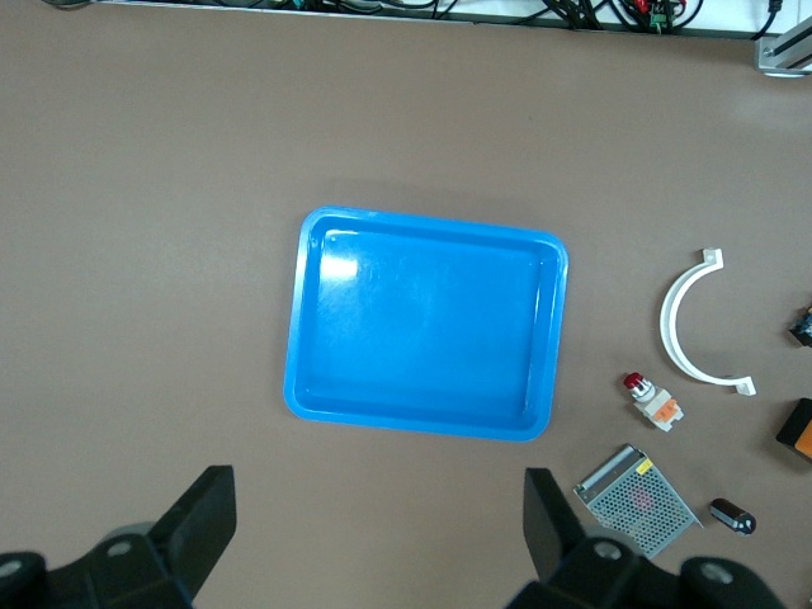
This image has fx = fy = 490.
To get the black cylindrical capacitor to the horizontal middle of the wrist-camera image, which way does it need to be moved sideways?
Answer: left
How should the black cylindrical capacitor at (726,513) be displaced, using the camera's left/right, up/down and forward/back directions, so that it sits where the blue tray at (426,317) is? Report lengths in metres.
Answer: 0.390 metres left, 0.255 metres up, 0.002 metres forward
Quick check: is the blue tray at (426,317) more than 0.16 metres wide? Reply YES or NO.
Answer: YES
